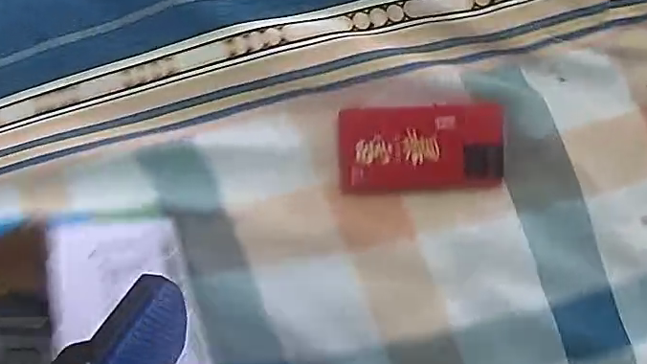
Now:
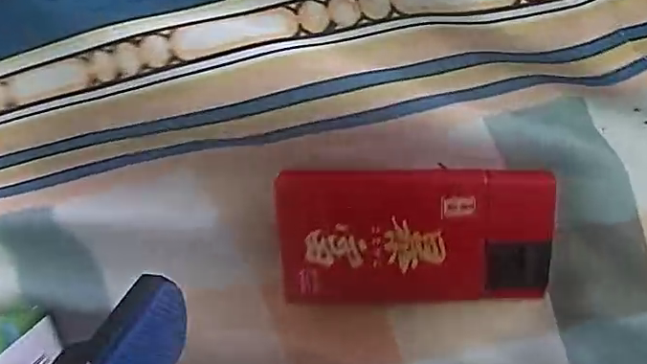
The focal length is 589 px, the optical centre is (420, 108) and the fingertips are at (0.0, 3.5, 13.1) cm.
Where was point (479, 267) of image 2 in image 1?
[459, 160]
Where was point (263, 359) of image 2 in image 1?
[324, 237]
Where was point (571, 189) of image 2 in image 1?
[513, 113]
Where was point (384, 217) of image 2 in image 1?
[402, 130]
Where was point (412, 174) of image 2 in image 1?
[417, 108]
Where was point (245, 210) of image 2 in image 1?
[317, 135]
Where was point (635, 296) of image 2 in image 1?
[565, 189]
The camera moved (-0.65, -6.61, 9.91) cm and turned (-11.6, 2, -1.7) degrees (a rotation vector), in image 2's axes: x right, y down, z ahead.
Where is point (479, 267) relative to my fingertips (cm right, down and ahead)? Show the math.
Same point in image 1: (459, 160)
Lens distortion: small
With the camera's turn undone = (459, 160) rotated by (11.6, -2, 1.7) degrees = (439, 41)
Disparity in y = 41 − 267 = -226 px
Pixels from centre = 41 − 108 = -67 px
Depth = (focal length × move down − pixels from centre × move ahead) ÷ disparity = (589 × (-6.61) − (-67) × 9.91) ÷ (-226) = (-3893.29 − (-663.97)) ÷ (-226) = -3229.32 ÷ (-226) = 14.3 cm
Right of the camera ≈ 1.5 cm
Down from the camera ≈ 4.0 cm
Offset = (right, down, depth) − fingertips = (1.5, 4.0, 14.3) − (0.0, 3.5, 13.1) = (1.5, 0.5, 1.2) cm
Between the fingers? maybe
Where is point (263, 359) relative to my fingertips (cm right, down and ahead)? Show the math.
Same point in image 1: (324, 237)
Lens distortion: too large to triangulate
Depth ≈ 14.8 cm
Right of the camera ≈ -4.3 cm
Down from the camera ≈ 6.9 cm
Offset = (right, down, depth) − fingertips = (-4.3, 6.9, 14.8) − (0.0, 3.5, 13.1) = (-4.3, 3.4, 1.7) cm
Between the fingers? no
